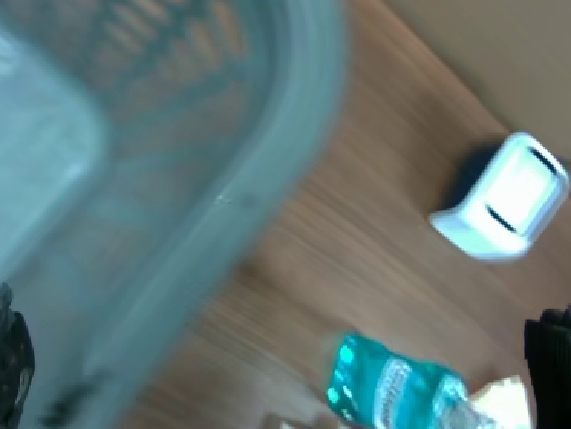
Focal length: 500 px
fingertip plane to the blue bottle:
21 cm
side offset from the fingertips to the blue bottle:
9 cm to the right
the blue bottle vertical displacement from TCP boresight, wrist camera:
27 cm down
